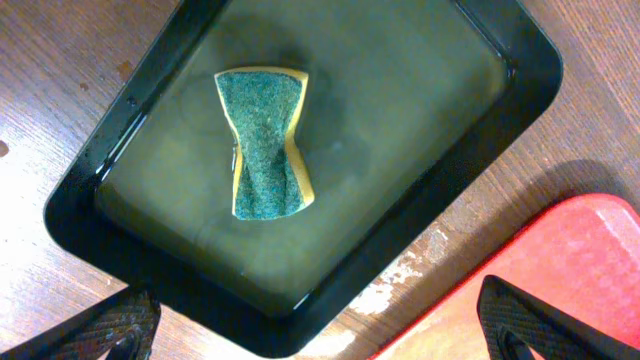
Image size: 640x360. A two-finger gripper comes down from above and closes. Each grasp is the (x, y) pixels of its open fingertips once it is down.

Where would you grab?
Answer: [[221, 141], [314, 138]]

